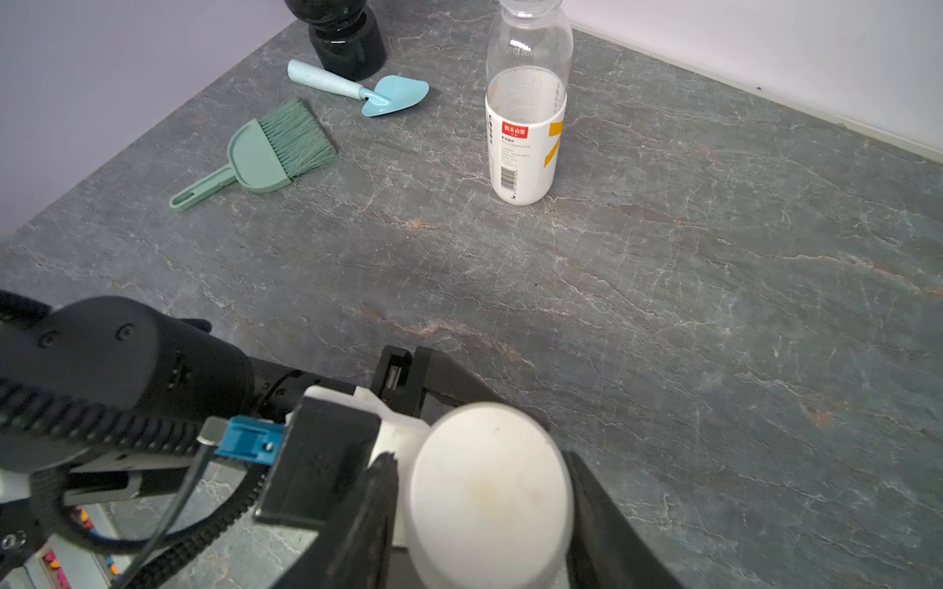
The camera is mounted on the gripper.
Reading the objects left to right like words in a sentence, does the white cap @ <489, 492> come after or before the green hand brush @ <280, 146>?
after
If a robot asked for the item further right, in the camera's view, chose wrongly, which did it take, the green hand brush @ <280, 146> or the white cap @ <489, 492>?
the green hand brush
